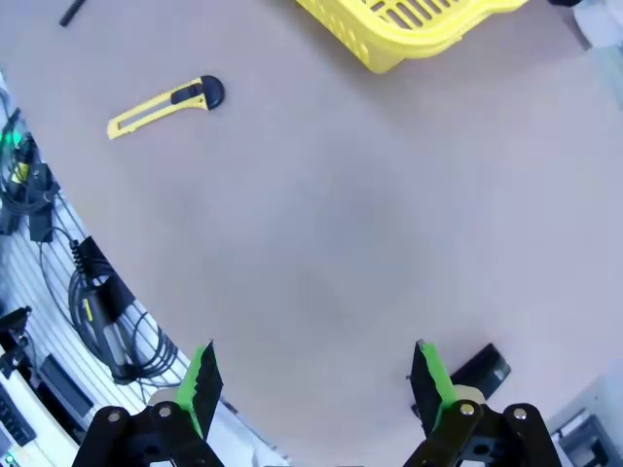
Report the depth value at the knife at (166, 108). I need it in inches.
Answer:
12.9 inches.
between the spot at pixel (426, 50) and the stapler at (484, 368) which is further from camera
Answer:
The stapler at (484, 368).
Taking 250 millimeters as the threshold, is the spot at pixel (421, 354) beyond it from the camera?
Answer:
No.
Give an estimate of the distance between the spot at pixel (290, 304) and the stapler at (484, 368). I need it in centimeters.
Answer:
21.8 centimeters.
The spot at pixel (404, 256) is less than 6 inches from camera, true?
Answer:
No.
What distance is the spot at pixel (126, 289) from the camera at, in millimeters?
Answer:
526 millimeters.
